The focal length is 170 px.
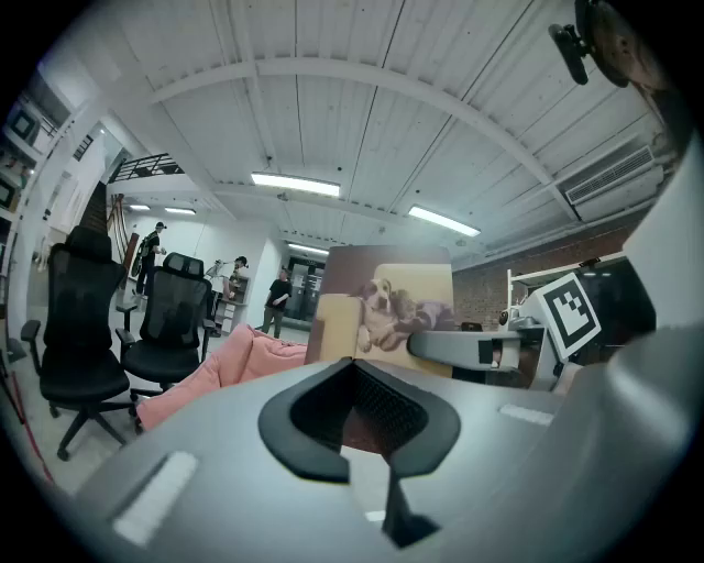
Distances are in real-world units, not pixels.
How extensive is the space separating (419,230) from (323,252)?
2574 mm

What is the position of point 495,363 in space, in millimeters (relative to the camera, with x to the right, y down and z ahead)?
(121, 70, 104)

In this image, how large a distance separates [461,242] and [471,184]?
1160 mm

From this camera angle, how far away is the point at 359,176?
2.153m

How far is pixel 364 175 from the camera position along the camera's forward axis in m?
2.118

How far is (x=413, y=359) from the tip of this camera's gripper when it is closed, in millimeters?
60

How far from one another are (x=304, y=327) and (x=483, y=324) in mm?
4935

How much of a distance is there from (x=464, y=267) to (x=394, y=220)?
245.2cm

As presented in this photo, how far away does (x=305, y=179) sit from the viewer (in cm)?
177.1

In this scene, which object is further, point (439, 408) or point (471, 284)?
point (471, 284)

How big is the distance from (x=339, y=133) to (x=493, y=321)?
4042mm

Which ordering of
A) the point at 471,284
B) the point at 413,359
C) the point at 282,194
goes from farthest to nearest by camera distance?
1. the point at 471,284
2. the point at 282,194
3. the point at 413,359

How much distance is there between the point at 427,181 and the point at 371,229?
1858mm

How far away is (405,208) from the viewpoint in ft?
8.830

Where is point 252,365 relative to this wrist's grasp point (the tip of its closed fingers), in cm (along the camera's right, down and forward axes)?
(-51.5, 38.6, 61.6)

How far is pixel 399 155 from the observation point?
1.684 meters

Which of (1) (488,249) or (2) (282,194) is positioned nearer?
(2) (282,194)

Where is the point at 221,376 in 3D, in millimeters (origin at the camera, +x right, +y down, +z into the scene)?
(-610, 454, 599)

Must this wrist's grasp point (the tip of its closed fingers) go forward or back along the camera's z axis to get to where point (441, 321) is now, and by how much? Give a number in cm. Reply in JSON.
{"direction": "forward", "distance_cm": 3.9}

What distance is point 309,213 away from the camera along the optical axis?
342.5cm

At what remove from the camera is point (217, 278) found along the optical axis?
2760 millimetres

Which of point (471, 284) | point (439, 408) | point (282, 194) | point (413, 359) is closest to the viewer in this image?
point (439, 408)

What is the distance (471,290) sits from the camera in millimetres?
3503

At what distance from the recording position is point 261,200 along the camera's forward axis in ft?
10.015

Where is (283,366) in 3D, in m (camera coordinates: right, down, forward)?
(-0.337, 0.430, 0.737)

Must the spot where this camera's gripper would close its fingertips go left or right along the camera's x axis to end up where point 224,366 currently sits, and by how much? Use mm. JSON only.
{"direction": "left", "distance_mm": 612}

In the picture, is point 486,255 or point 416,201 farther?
point 486,255
